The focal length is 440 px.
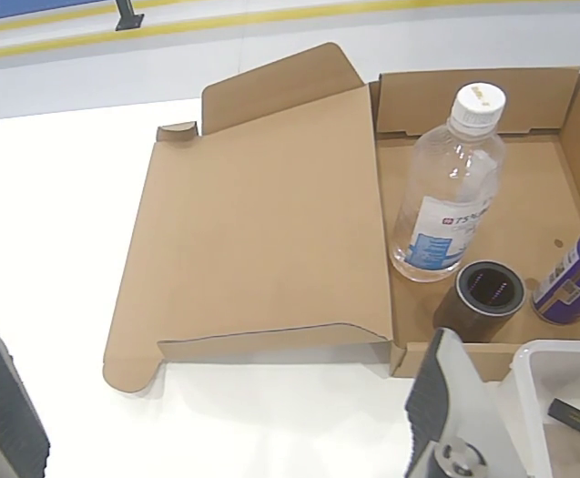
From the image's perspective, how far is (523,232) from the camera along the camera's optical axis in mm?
479

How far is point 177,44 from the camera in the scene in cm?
222.9

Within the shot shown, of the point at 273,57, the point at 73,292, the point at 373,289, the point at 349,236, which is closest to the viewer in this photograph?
the point at 373,289

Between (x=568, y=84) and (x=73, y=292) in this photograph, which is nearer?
(x=73, y=292)

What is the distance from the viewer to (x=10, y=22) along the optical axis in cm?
240.3

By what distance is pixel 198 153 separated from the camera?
1.800ft

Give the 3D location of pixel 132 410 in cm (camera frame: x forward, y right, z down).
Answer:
(37.2, -14.4, 15.8)

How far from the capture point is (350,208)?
0.43 meters

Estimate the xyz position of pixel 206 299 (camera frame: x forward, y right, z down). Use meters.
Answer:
(0.413, -0.079, 0.057)

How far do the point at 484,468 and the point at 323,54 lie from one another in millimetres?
488

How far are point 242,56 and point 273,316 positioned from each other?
1973mm

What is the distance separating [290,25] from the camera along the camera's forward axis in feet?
7.38

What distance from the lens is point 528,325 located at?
41.8 centimetres

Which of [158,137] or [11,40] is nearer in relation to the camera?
[158,137]

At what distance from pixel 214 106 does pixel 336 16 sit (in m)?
1.95

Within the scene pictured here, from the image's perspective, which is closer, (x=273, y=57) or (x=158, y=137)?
(x=158, y=137)

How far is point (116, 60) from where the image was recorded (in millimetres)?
2188

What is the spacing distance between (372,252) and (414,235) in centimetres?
3.8

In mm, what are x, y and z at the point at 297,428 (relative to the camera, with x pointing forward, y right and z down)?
(364, 8, 162)

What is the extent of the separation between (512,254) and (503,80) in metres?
0.19

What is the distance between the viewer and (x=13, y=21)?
2405mm

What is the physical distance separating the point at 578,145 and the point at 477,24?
1896 mm

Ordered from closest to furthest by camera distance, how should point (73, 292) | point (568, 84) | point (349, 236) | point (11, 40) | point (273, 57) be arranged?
1. point (349, 236)
2. point (73, 292)
3. point (568, 84)
4. point (273, 57)
5. point (11, 40)
